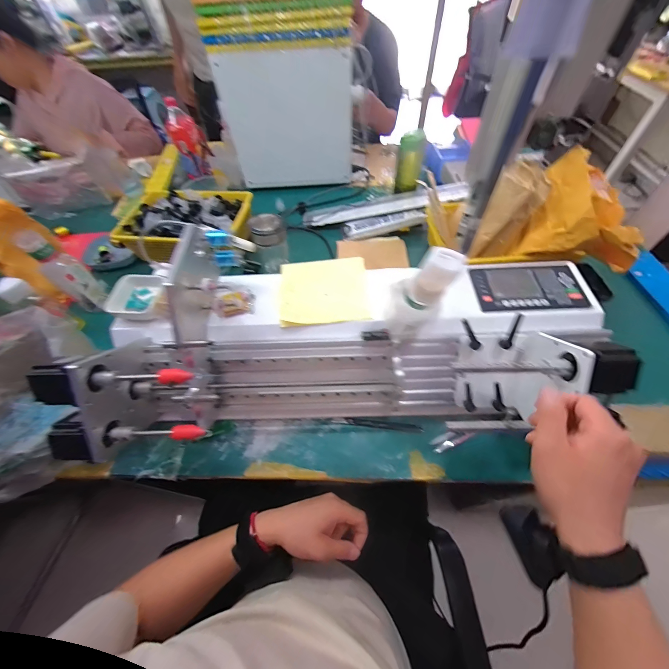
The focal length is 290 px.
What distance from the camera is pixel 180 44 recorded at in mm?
1655

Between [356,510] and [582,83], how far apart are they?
3.246ft

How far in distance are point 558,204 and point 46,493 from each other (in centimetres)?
221.9

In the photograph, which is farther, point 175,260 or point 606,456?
point 175,260

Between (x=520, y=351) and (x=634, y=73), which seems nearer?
(x=520, y=351)

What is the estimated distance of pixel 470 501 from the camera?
981 mm

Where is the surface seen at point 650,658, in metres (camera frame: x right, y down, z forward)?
(0.241, 0.247, 0.218)

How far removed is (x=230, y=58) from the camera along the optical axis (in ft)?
2.714

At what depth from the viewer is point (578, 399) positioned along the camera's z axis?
29.6 centimetres

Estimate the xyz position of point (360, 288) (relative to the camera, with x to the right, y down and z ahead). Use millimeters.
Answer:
(46, -82, 510)

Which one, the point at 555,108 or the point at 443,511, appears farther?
the point at 443,511

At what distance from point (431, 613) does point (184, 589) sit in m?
0.461

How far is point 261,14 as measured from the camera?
69.0 cm

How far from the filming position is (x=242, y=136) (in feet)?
3.218

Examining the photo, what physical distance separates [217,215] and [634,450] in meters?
0.907

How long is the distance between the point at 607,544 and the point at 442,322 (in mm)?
293

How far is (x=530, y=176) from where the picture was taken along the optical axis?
55.5 cm

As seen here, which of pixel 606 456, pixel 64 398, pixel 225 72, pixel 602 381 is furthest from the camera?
pixel 225 72

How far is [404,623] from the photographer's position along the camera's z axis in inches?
21.72

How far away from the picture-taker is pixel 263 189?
1.090 meters

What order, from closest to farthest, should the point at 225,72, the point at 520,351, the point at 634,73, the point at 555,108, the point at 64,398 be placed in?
1. the point at 64,398
2. the point at 520,351
3. the point at 555,108
4. the point at 225,72
5. the point at 634,73

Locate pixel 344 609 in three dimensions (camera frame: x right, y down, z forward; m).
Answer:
(0.013, 0.379, 0.394)

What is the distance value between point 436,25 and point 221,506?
1766 millimetres
